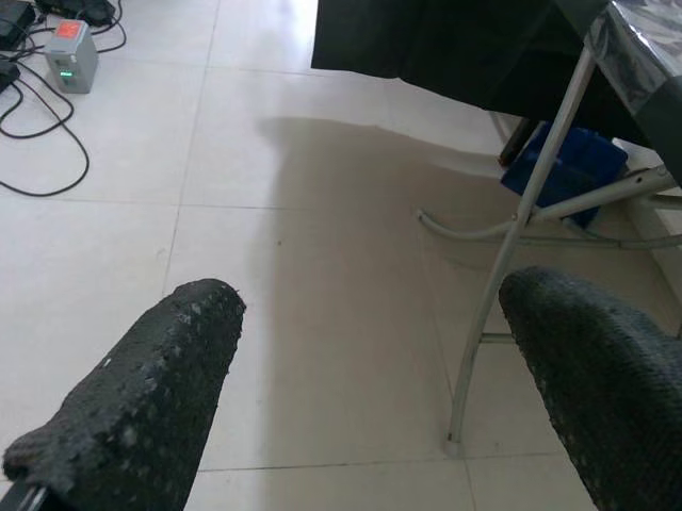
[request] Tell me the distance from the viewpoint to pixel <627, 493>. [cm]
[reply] 6.2 cm
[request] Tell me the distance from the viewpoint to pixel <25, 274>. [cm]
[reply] 79.5 cm
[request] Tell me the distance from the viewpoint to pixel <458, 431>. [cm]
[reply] 73.5 cm
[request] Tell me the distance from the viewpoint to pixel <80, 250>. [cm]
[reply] 83.4 cm
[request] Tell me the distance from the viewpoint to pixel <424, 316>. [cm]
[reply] 87.2 cm
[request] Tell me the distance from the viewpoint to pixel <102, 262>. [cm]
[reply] 82.6 cm
